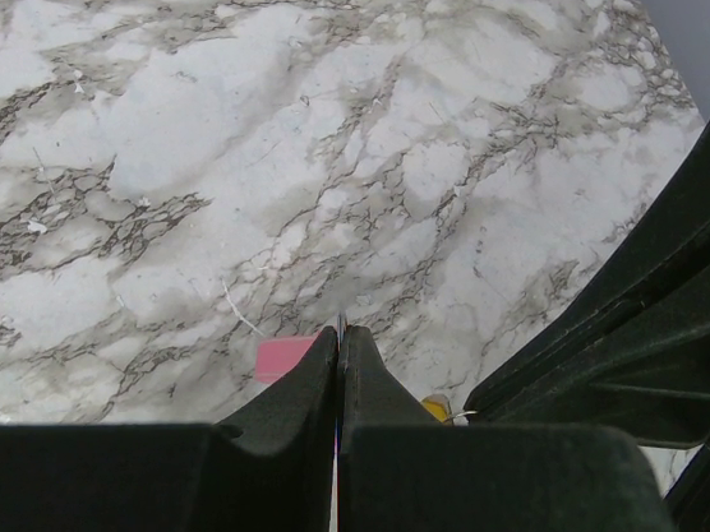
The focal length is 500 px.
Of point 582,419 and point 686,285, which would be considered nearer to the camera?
point 686,285

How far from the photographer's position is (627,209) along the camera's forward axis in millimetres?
471

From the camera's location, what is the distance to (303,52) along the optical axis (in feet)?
1.185

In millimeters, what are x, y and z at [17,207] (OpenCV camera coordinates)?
(-178, -31, 266)

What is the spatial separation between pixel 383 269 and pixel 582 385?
0.212 metres

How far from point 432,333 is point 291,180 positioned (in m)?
0.143

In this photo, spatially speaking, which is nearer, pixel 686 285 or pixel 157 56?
pixel 686 285

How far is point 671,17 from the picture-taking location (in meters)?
0.578

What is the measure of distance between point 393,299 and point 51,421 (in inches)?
8.26

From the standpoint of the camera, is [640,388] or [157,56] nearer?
[640,388]

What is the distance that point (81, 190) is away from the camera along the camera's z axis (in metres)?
0.281

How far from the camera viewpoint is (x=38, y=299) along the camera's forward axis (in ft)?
0.856

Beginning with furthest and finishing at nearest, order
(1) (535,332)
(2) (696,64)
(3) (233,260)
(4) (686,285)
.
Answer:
(2) (696,64)
(1) (535,332)
(3) (233,260)
(4) (686,285)

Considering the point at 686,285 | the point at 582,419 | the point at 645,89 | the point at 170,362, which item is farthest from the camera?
the point at 645,89

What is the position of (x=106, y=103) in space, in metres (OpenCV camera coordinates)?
(-0.146, -0.095, 0.298)

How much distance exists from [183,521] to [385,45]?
1.349 feet

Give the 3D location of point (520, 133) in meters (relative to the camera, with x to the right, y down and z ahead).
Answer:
(0.144, -0.115, 0.433)

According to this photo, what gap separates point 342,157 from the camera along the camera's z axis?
355mm

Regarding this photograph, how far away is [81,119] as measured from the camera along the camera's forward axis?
0.290m

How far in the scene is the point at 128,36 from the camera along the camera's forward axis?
312 millimetres

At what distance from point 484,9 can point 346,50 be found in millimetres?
160

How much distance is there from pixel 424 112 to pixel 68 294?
0.278m

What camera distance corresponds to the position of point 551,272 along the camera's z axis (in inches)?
16.22
